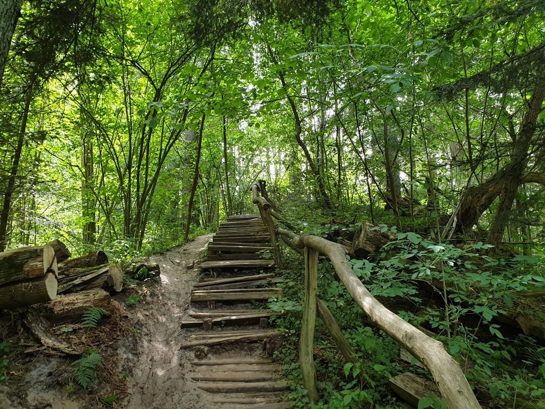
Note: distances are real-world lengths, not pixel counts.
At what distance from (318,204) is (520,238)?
14.4 feet

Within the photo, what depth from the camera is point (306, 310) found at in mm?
3242

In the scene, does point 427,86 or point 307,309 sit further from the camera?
point 427,86

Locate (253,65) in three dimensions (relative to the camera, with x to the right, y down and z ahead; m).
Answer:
(-0.39, -2.84, 5.72)

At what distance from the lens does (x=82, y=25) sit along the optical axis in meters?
3.81

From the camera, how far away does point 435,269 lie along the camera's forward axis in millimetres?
3707

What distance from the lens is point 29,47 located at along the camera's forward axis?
3.62 m

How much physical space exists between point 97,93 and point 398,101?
5.87 meters

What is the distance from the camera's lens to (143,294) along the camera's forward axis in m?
4.74

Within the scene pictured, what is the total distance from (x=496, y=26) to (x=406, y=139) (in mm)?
1964

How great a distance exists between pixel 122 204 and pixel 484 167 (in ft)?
34.2

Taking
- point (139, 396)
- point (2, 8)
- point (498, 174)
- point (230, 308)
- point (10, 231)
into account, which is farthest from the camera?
point (10, 231)

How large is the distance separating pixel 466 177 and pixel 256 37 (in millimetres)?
5345

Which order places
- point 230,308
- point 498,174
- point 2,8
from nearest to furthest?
point 2,8 < point 498,174 < point 230,308

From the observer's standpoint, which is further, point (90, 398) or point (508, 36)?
point (508, 36)

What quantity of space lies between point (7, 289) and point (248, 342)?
2905mm

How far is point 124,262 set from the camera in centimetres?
547

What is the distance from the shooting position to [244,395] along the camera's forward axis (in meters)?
3.21

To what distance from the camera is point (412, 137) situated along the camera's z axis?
6.23 meters

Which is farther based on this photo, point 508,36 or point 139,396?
point 508,36

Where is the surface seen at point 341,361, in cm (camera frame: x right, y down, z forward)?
(81, 184, 327)

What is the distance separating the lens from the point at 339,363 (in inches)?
128

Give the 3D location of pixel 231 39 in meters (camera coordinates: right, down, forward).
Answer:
(-0.99, -3.95, 6.67)
